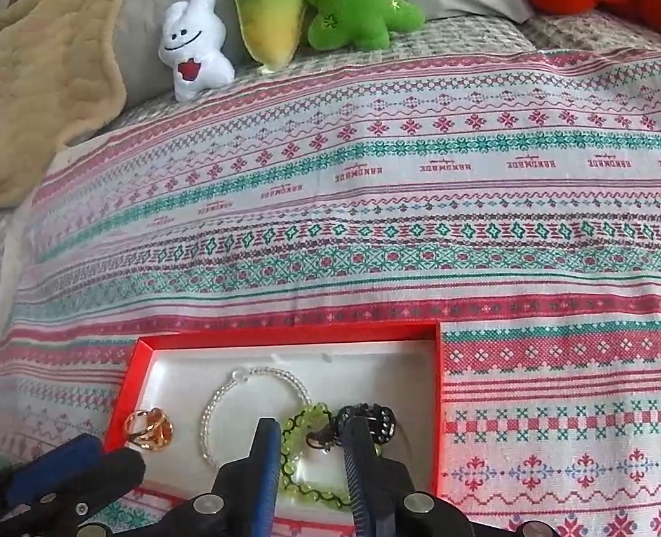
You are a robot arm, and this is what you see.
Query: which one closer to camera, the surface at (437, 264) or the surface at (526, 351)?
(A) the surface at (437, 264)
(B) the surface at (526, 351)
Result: (B)
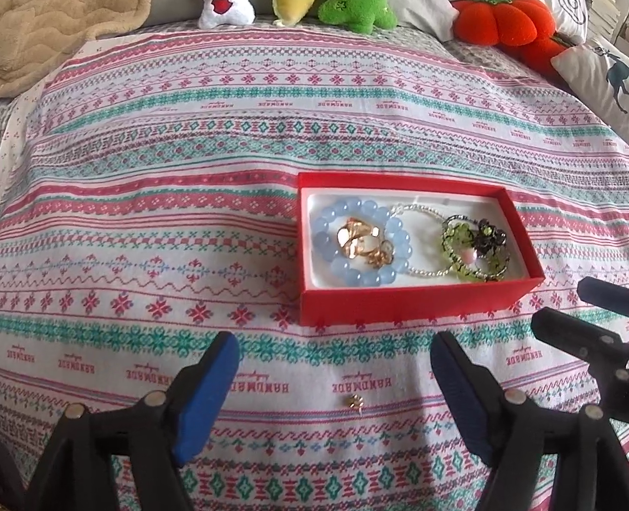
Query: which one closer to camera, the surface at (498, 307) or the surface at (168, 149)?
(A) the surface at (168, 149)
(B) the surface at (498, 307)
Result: (B)
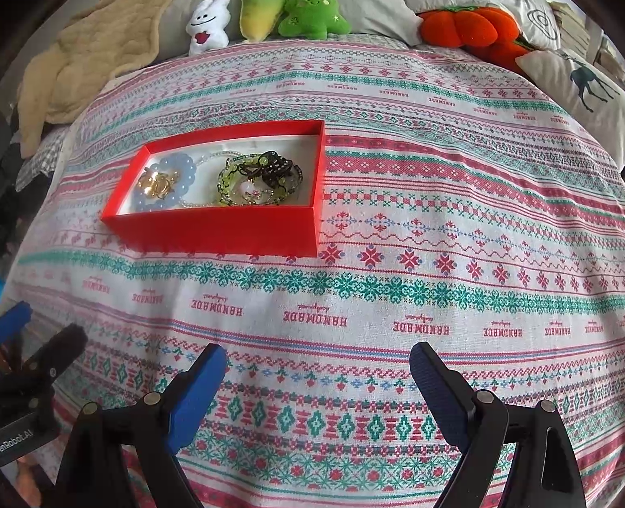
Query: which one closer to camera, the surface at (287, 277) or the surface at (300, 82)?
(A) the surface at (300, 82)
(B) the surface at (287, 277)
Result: (B)
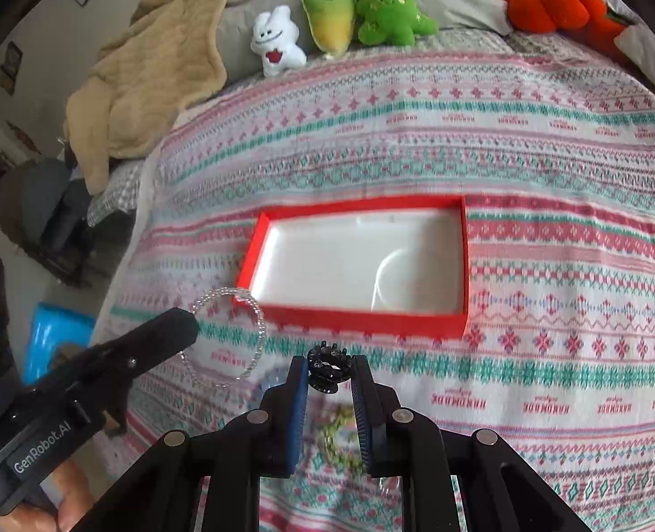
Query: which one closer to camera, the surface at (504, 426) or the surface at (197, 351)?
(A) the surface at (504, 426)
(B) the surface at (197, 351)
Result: (A)
